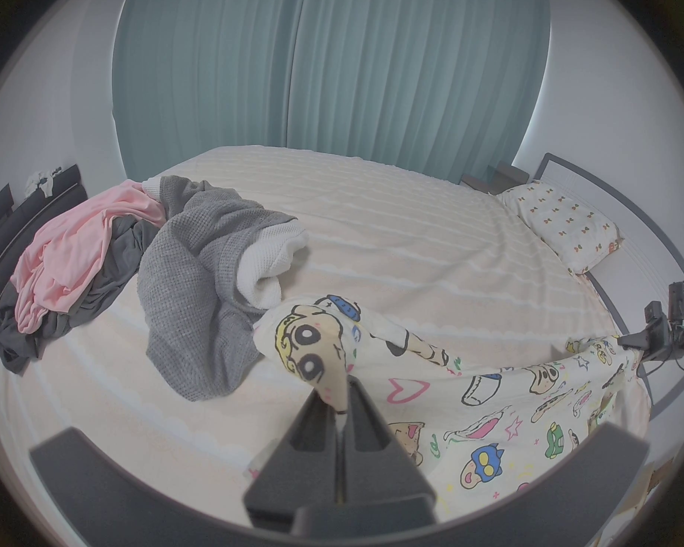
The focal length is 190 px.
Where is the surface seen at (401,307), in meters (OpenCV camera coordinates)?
(0.075, 0.043, 0.235)

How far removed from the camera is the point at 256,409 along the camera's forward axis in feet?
0.429

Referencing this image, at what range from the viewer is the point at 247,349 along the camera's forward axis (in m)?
0.143

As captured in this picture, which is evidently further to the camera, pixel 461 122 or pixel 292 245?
pixel 461 122

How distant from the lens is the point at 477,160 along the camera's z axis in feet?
3.849

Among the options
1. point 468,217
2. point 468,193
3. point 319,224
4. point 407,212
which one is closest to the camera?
point 319,224

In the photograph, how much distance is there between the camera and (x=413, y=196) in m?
0.589

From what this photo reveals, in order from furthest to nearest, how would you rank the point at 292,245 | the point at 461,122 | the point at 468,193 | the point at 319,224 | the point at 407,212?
the point at 461,122 → the point at 468,193 → the point at 407,212 → the point at 319,224 → the point at 292,245

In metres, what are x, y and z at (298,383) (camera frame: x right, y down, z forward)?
(-0.038, 0.096, 0.152)

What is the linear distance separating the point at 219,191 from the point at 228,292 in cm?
21.3

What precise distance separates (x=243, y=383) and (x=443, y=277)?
0.999 ft

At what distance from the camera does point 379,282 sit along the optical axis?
0.265m

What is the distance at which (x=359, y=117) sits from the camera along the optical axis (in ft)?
3.268

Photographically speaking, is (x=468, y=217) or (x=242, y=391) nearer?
(x=242, y=391)

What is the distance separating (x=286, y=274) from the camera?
24.9 cm

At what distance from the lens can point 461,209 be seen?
1.986 feet

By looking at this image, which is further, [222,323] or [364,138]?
[364,138]

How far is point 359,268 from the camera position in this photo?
0.280 m

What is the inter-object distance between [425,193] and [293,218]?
57.7cm

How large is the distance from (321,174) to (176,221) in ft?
1.791

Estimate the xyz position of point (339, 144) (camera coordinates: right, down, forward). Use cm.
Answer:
(-1.6, -83.6, 111.3)

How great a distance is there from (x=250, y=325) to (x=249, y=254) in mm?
67

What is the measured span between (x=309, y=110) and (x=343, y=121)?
22.1cm
